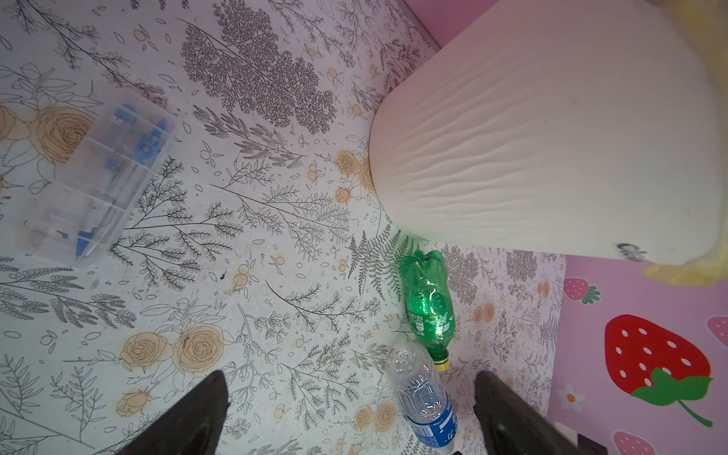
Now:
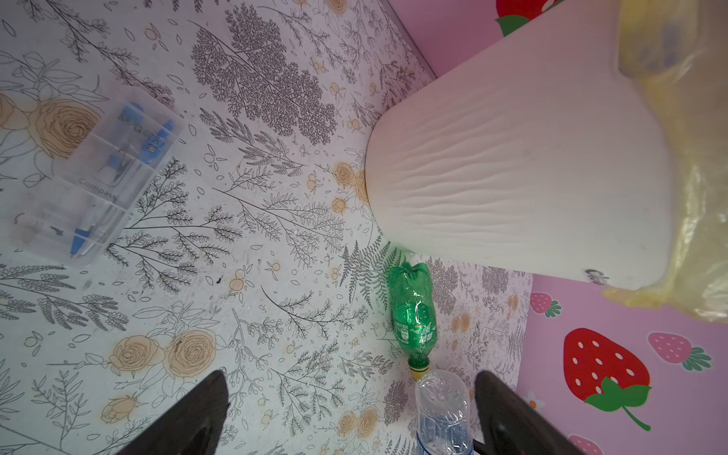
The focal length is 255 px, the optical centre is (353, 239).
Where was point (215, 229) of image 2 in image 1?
[216, 225]
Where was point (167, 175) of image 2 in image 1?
[165, 174]
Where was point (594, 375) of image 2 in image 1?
[642, 366]
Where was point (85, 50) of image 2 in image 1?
[77, 57]
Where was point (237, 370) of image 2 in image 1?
[246, 365]
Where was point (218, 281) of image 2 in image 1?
[222, 277]
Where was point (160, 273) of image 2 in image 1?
[164, 271]
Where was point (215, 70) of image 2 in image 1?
[206, 65]
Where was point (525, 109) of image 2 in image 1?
[534, 65]
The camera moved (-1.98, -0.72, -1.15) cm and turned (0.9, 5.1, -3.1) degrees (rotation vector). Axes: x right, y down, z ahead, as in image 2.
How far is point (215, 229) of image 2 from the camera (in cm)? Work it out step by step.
Same point in image 1: (216, 225)
Lens distortion: small
Without the rotation = (216, 225) rotated by (-0.9, -5.1, 3.1) degrees = (186, 220)
Parallax in x = 186 - 215 = -29 px
Pixels from centre = 186 - 353 = -167 px
Depth = (focal length * move right - pixels from centre * move ahead) / parallax = (255 * (-1.98) - (-167) * (-1.15)) / (-29) = (-504.9 - 192.05) / (-29) = -696.95 / (-29) = 24.0 cm
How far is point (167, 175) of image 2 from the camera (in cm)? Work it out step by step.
Same point in image 1: (165, 174)
Lens distortion: small
Without the rotation = (165, 174) rotated by (-0.9, -5.1, 3.1) degrees = (132, 162)
Parallax in x = 132 - 167 = -35 px
Pixels from centre = 132 - 353 = -221 px
Depth = (focal length * move right - pixels from centre * move ahead) / parallax = (255 * (-1.98) - (-221) * (-1.15)) / (-35) = (-504.9 - 254.15) / (-35) = -759.05 / (-35) = 21.7 cm
